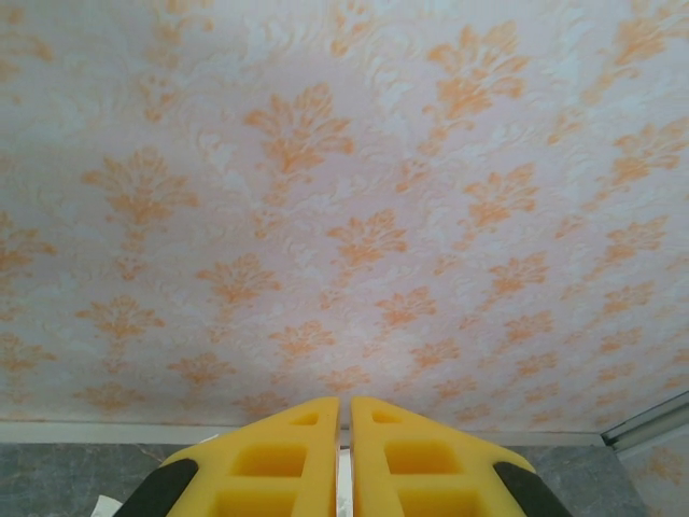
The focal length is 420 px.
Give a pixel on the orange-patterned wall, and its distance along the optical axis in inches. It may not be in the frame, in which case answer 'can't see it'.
345,194, 10.2 inches
